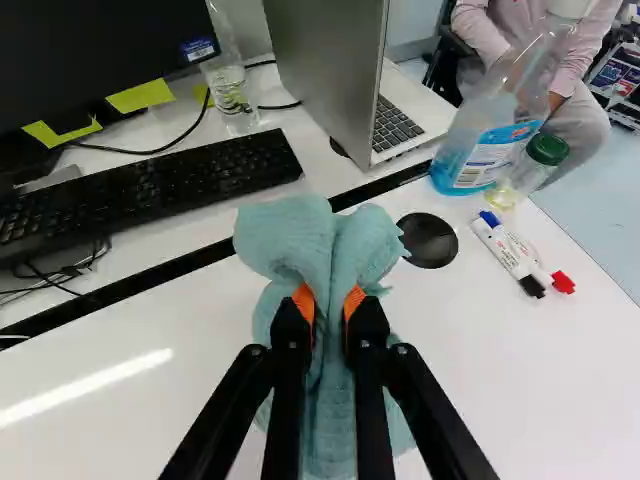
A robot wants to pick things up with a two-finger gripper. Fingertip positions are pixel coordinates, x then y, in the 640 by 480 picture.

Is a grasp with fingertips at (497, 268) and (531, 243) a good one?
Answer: Yes

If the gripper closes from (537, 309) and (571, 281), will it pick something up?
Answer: No

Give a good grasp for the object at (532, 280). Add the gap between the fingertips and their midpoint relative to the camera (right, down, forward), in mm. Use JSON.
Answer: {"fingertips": [[494, 270], [530, 239]], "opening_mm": 79, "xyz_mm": [246, 6, 317]}

